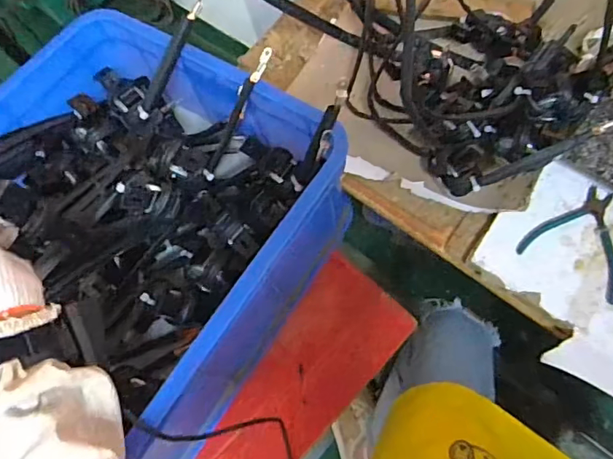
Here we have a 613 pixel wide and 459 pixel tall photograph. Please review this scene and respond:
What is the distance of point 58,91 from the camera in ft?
2.332

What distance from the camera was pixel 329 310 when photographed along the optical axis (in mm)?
691

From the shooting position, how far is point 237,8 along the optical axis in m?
1.550

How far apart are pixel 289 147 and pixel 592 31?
0.484 meters

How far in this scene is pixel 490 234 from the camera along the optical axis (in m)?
0.627

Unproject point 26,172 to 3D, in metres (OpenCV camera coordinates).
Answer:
(-0.360, -0.078, 0.683)

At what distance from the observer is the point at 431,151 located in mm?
657

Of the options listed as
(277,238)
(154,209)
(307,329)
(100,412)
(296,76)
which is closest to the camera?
(100,412)

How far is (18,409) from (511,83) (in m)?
0.610

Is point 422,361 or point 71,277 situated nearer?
point 71,277

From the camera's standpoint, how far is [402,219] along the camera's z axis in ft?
2.225

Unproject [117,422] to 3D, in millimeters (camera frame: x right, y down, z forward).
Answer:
(-154, 159, 445)

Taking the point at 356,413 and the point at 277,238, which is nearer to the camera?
the point at 277,238

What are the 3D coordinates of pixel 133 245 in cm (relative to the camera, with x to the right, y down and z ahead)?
(-22.2, 1.8, 67.8)

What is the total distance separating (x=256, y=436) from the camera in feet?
2.163

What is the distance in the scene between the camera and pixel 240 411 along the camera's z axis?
652mm

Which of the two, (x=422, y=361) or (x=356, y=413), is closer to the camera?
(x=422, y=361)

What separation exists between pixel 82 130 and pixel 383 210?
41.3cm

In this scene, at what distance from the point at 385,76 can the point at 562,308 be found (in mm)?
423

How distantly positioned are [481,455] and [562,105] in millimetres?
436

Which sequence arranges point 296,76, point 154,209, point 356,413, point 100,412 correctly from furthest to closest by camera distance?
1. point 356,413
2. point 296,76
3. point 154,209
4. point 100,412

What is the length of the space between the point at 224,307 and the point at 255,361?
0.196 metres

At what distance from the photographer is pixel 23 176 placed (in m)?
0.684
